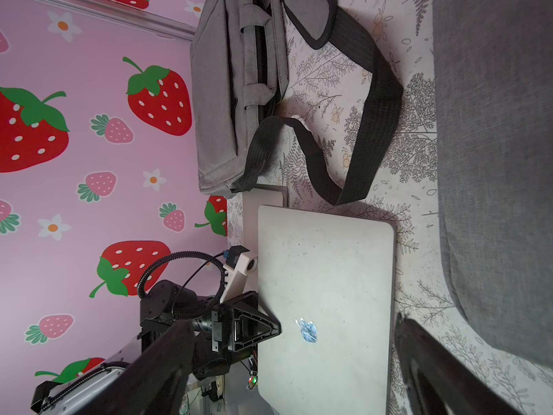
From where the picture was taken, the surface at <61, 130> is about 632 mm away.
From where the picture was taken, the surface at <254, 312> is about 345 mm away.
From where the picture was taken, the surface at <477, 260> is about 144 mm away.
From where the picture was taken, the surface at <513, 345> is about 132 mm away.
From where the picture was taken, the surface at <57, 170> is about 641 mm away.
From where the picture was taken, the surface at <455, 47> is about 143 mm away.
